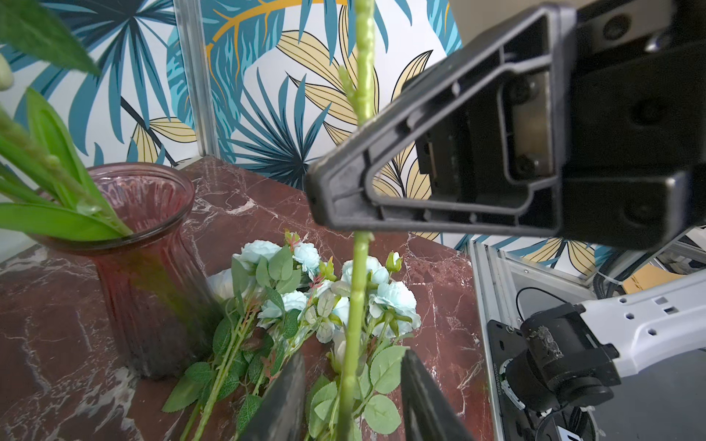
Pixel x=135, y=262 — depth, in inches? Around 8.2 in.
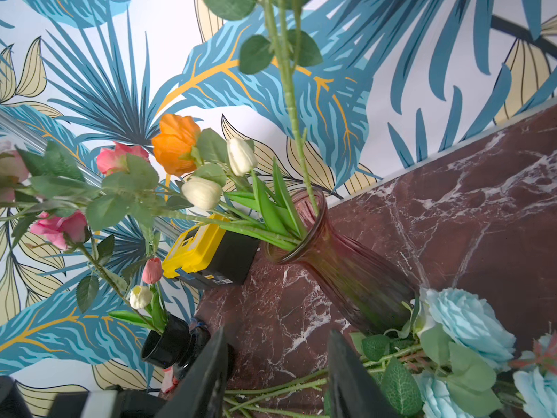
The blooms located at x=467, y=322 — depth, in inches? Around 8.3 in.
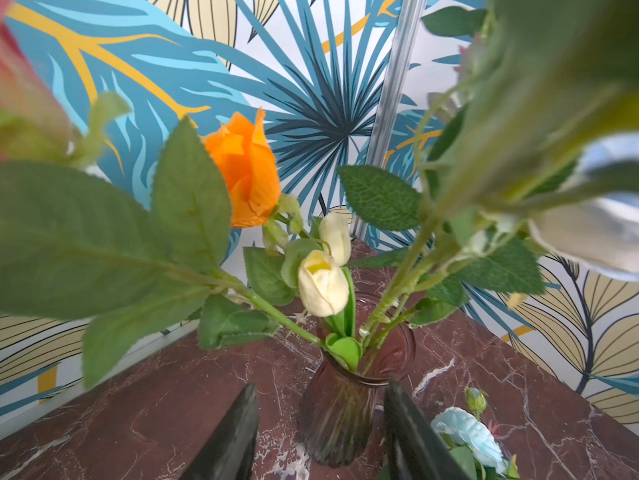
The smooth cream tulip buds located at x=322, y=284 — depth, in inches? Around 6.6 in.
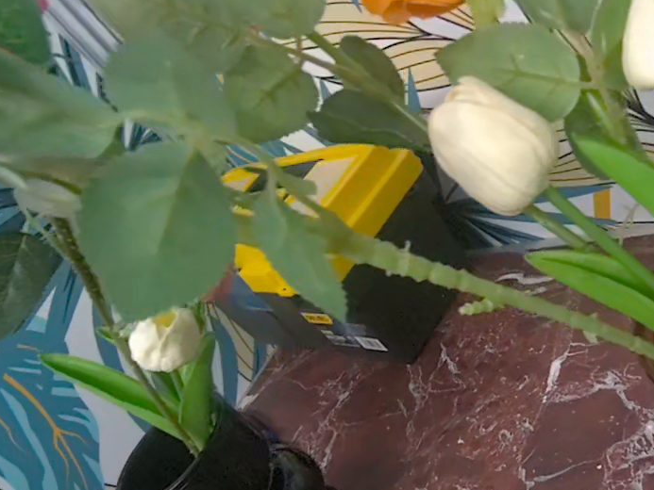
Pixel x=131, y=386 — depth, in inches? Around 17.8 in.
